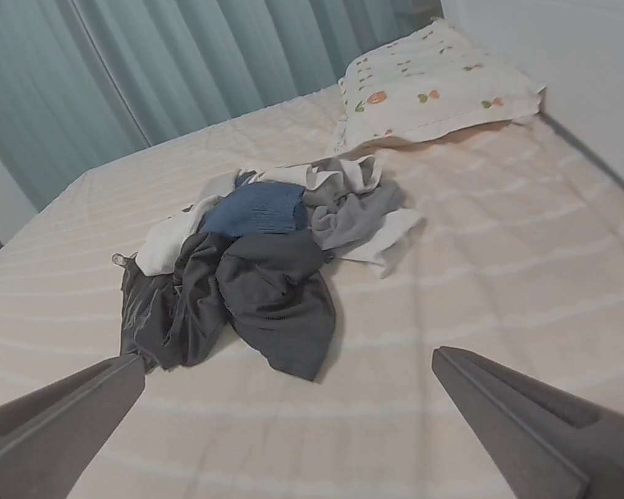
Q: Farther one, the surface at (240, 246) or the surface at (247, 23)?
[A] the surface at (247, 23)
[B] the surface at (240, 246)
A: A
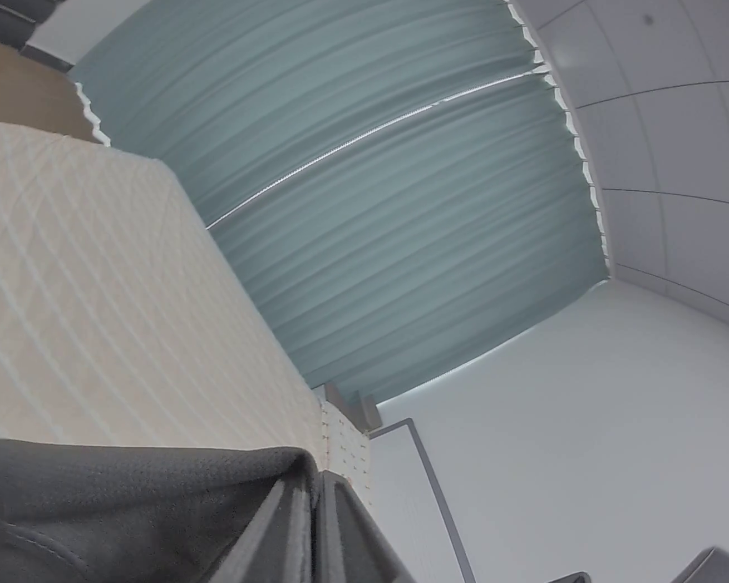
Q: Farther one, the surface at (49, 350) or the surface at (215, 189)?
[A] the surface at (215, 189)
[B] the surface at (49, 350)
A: A
